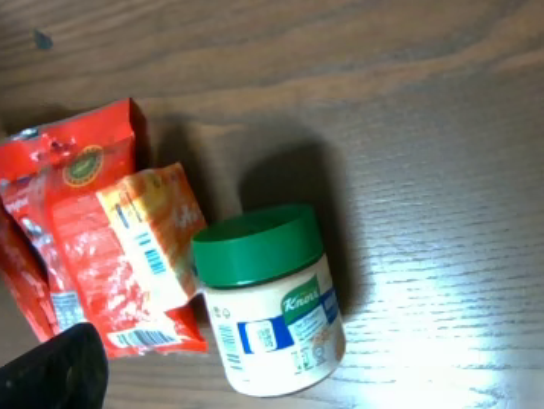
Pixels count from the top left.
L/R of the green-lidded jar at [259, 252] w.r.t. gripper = Left
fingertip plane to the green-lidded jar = 12 centimetres
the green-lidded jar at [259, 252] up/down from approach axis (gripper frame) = Down by 6 centimetres
